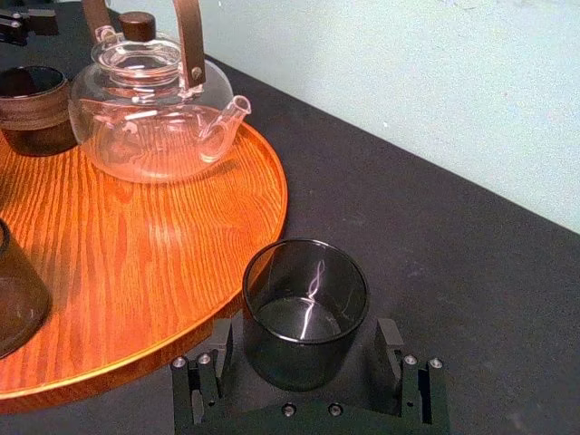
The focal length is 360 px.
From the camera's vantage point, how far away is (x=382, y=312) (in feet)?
0.801

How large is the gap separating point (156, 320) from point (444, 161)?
321 mm

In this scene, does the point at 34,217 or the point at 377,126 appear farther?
the point at 377,126

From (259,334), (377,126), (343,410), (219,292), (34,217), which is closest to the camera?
(343,410)

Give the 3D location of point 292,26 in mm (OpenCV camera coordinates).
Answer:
(0, -238, 429)

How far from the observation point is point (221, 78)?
0.316 meters

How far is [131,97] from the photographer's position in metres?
0.274

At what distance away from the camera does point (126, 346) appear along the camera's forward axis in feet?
0.688

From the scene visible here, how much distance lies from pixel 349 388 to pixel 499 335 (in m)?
0.113

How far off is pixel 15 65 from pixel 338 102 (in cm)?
44.4

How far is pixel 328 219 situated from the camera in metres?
0.308

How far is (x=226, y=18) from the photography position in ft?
1.639

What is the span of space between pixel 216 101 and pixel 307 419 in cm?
25.2

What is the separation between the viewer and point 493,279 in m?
0.273

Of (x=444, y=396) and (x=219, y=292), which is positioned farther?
(x=219, y=292)

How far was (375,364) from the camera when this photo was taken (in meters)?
0.217

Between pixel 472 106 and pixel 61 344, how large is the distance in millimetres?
377

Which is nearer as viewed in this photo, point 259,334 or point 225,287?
point 259,334

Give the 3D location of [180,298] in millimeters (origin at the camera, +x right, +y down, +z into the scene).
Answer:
(-74, 50, 236)

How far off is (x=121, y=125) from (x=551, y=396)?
0.346 metres

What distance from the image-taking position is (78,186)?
1.018ft

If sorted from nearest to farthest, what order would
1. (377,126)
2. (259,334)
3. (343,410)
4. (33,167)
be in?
(343,410) → (259,334) → (33,167) → (377,126)

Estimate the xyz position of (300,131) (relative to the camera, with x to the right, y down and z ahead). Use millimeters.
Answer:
(10, -106, 413)
